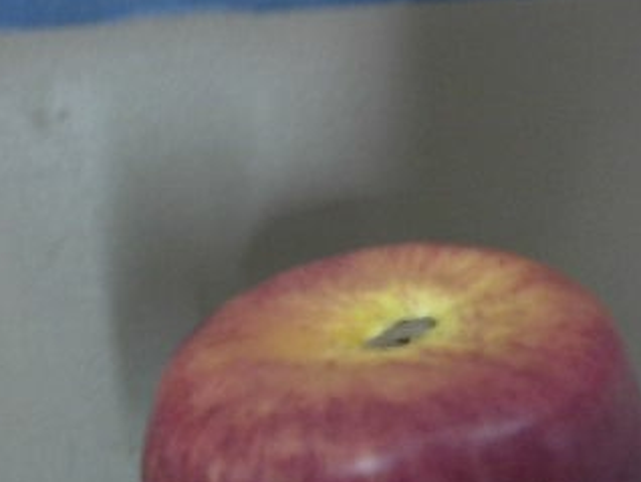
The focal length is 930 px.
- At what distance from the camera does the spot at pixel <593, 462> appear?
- Roughly 12.1 centimeters.
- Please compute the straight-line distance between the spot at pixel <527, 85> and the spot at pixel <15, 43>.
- Roughly 8.4 centimeters.
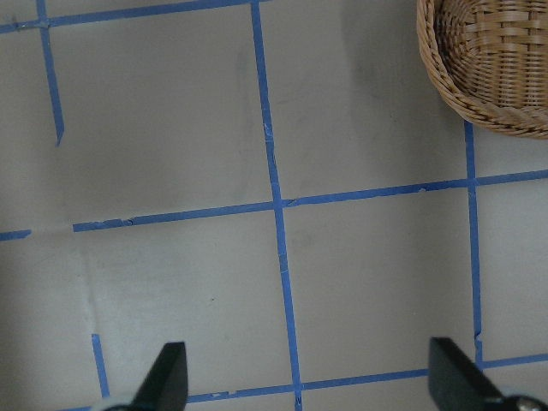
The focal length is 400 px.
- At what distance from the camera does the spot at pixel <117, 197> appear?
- Roughly 47.6 centimeters.
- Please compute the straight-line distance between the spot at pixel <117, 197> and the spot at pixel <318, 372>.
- Roughly 33.2 centimeters.
